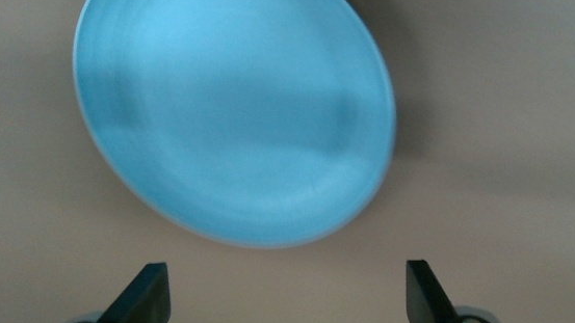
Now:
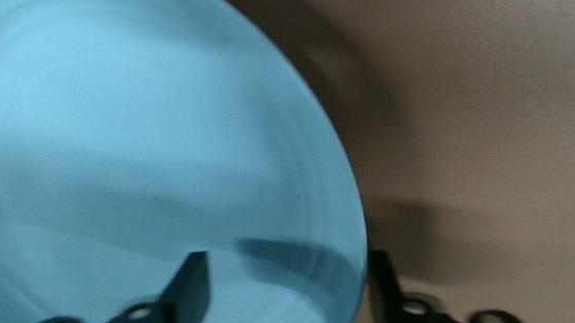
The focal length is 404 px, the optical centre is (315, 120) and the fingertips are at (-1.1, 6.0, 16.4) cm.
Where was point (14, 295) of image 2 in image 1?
[161, 175]
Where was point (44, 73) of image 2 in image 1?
[188, 23]
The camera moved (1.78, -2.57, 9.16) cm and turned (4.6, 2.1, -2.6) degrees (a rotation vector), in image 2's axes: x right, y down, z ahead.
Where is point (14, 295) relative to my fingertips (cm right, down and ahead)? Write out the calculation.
Same point in image 1: (161, 175)
Lens distortion: small
Without the rotation = (161, 175) rotated by (-4.6, -2.1, 2.6) degrees = (138, 202)
Parallax in x = 138 − 14 = 124 px
Pixels from centre = 138 − 315 = -177 px
Depth = (focal length × move right − pixels from centre × move ahead) / parallax = (404 × 1.78 − (-177) × 9.16) / 124 = (719.12 − (-1621.32)) / 124 = 2340.44 / 124 = 18.9 cm
Right of the camera ≈ -14.3 cm
Down from the camera ≈ 8.3 cm
Offset = (right, down, depth) − fingertips = (-14.3, 8.3, 18.9) − (-1.1, 6.0, 16.4) = (-13.2, 2.3, 2.5) cm
Between the fingers? no
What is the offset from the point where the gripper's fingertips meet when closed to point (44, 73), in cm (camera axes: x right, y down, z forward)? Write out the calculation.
Same point in image 1: (188, 23)
Lens distortion: small
Without the rotation = (188, 23) rotated by (-4.6, -2.1, 2.6) degrees = (178, 50)
Parallax in x = 178 − 44 = 134 px
Pixels from centre = 178 − 315 = -137 px
Depth = (focal length × move right − pixels from centre × move ahead) / parallax = (404 × 1.78 − (-137) × 9.16) / 134 = (719.12 − (-1254.92)) / 134 = 1974.04 / 134 = 14.7 cm
Right of the camera = (x − centre x) × depth / focal length = (44 − 315) × 14.7 / 404 = -9.9 cm
Down from the camera = (y − centre y) × depth / focal length = (73 − 120) × 14.7 / 404 = -1.7 cm
Offset = (right, down, depth) − fingertips = (-9.9, -1.7, 14.7) − (-1.1, 6.0, 16.4) = (-8.8, -7.7, -1.7) cm
Between the fingers? no
